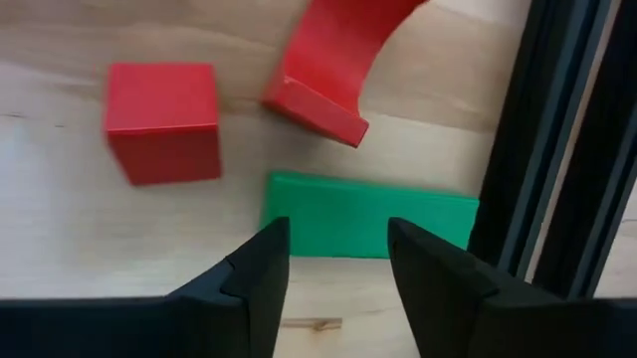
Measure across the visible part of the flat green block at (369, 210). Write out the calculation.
Actual size ~ 3.2 cm
Edge pixels: (364, 257), (373, 183)
Size in the image = sqrt((373 - 364)**2 + (257 - 183)**2) = 75 px
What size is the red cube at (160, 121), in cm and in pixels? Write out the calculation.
Actual size ~ 3.9 cm
Edge pixels: (157, 64), (164, 182)
Size in the image = sqrt((164 - 157)**2 + (182 - 64)**2) = 118 px
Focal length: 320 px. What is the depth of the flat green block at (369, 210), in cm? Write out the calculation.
Depth = focal length * actual size / size in the image = 320 * 3.2 / 75 = 13.7 cm
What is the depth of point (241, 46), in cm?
11.6
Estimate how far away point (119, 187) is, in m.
0.115
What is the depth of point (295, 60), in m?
0.114
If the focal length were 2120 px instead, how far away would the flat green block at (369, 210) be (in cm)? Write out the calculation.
Depth = focal length * actual size / size in the image = 2120 * 3.2 / 75 = 90.5 cm
